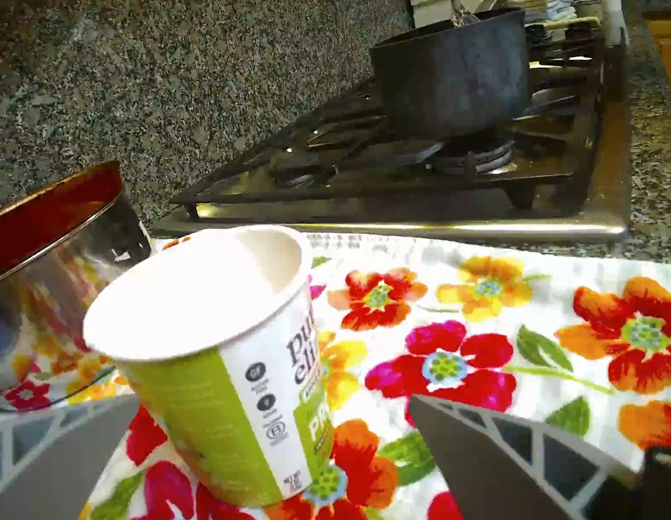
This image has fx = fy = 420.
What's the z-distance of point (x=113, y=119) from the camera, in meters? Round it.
around 0.54 m
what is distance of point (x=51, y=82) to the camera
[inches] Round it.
around 18 in
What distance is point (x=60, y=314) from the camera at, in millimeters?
around 239 mm
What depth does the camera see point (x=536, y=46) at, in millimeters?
around 789 mm
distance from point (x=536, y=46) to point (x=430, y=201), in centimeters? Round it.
around 64 cm
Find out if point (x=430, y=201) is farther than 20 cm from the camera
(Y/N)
Y
